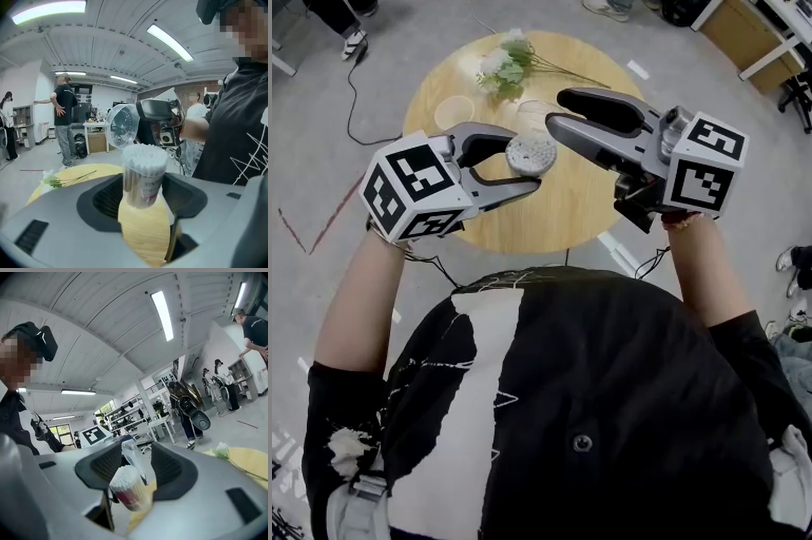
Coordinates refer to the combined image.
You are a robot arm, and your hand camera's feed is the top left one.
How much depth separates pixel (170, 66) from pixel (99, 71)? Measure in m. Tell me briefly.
Subtracting the depth of pixel (170, 66) from that of pixel (99, 71) gives 0.84 meters.
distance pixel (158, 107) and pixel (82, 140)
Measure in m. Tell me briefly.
The actual distance between pixel (158, 107) and pixel (82, 140) is close to 2.12 meters.
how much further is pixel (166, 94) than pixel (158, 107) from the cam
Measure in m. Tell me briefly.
The front-to-back separation from pixel (158, 107) back to pixel (166, 94) is 0.07 meters.
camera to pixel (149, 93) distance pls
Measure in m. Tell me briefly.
The range from the camera to pixel (149, 93) is 4.23 meters.
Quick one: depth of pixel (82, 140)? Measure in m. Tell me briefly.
The depth of pixel (82, 140) is 1.77 meters.
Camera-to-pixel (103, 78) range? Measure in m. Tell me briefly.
The z-distance from the camera to pixel (103, 78) is 3.41 meters.
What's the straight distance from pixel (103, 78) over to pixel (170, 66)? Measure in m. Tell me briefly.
The real-world distance between pixel (103, 78) and pixel (170, 66) is approximately 3.12 meters.
